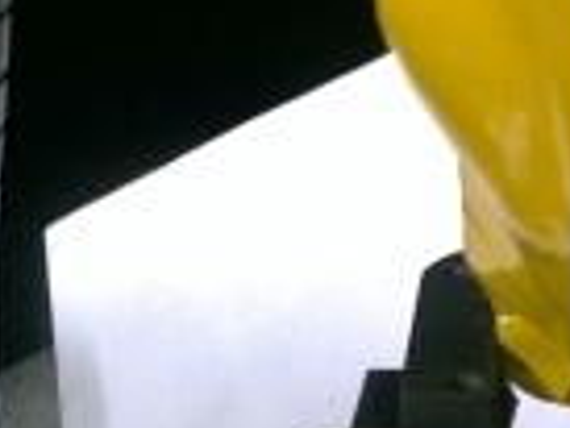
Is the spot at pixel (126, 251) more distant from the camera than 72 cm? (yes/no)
No.

